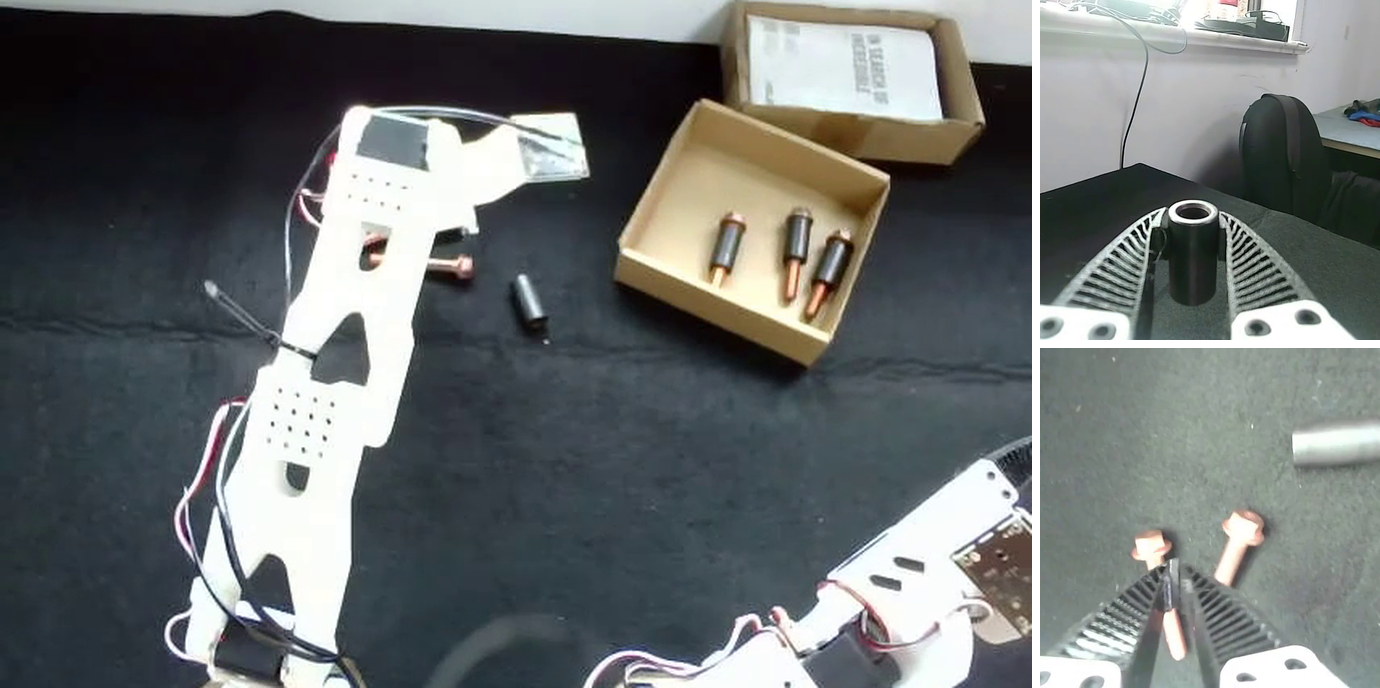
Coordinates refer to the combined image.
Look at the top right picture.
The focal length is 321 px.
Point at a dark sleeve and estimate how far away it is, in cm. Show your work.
Position in the image: (1194, 263)
Edge pixels: (1188, 305), (1194, 200)
Size in the image = √((1194 − 1188)² + (305 − 200)²) = 105 px
Actual size ≈ 4.2 cm
Depth = focal length × actual size / size in the image = 321 × 4.2 / 105 = 12.8 cm
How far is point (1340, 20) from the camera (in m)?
1.316
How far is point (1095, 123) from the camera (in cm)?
56.4
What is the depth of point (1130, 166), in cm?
62.4
